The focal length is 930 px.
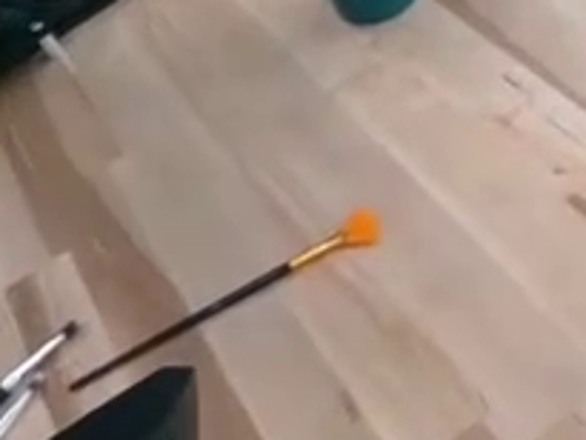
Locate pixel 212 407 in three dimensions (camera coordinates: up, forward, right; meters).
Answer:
(-0.088, 0.437, -0.037)

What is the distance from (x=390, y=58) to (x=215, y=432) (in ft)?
0.81

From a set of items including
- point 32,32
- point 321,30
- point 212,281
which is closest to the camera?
point 212,281

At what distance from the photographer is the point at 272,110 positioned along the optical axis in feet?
1.84

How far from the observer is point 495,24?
532 mm

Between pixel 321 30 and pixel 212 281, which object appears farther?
pixel 321 30

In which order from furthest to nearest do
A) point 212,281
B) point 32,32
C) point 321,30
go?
point 32,32, point 321,30, point 212,281

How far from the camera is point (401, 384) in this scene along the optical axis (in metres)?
0.41

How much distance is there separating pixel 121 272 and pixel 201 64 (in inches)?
6.69

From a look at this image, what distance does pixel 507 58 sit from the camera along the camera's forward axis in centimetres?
51.0

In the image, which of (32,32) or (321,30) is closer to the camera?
(321,30)

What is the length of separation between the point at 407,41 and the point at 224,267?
0.18 m

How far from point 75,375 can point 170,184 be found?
0.425 feet

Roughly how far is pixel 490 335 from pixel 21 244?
304 mm

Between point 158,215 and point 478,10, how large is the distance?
223mm

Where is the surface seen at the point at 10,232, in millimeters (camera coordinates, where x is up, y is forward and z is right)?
(-8, 582, -174)

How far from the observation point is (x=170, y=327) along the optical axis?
48.0cm

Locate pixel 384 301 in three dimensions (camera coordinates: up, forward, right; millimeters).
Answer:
(-39, 438, 44)

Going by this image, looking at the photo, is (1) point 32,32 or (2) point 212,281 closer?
(2) point 212,281

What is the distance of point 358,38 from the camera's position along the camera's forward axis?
572mm

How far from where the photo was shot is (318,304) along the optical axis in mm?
452

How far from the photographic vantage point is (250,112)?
56.6cm

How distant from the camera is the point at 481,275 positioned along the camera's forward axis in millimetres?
424
